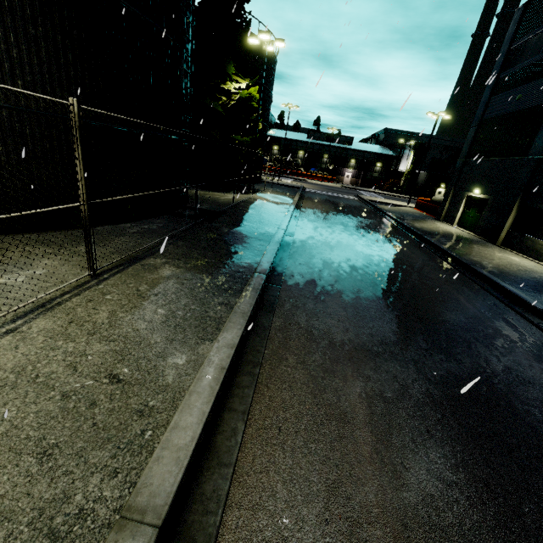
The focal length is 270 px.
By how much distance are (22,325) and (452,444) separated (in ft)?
19.9

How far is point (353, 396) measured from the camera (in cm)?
383

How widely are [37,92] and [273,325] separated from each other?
25.5ft

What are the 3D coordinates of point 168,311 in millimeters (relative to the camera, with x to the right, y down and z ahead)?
(-1950, 762, 5137)

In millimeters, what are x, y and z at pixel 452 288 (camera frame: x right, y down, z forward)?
(5744, 552, 8609)

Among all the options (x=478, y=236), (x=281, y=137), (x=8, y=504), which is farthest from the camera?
(x=281, y=137)

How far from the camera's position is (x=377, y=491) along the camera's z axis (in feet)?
8.93

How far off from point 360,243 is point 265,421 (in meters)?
10.3

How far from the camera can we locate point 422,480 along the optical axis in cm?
289

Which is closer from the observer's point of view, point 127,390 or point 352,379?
point 127,390

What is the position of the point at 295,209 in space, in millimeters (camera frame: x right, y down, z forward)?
(1591, -4046, 17859)

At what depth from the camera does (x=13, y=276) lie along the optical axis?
5.13 meters

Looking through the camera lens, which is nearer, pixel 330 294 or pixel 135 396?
pixel 135 396

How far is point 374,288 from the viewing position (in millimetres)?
7613

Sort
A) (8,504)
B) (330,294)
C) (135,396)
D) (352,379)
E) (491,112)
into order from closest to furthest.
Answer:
(8,504)
(135,396)
(352,379)
(330,294)
(491,112)

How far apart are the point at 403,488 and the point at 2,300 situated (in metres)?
6.19

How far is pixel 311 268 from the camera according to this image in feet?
27.4

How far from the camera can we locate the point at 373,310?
6359mm

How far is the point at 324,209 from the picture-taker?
820 inches

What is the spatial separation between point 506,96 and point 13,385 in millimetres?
28245

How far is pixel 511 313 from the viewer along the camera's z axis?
7.49 metres

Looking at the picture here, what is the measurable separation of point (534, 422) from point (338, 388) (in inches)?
113

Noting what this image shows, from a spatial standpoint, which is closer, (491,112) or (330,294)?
(330,294)
